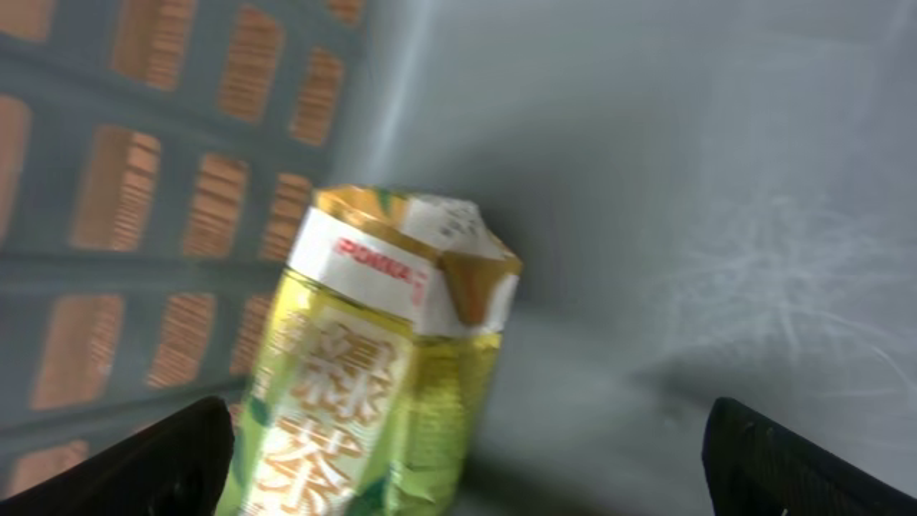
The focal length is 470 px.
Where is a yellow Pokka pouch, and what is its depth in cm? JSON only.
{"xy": [377, 356], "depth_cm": 11.7}
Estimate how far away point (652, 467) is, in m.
0.123
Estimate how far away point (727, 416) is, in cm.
8.4
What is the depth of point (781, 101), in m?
0.115
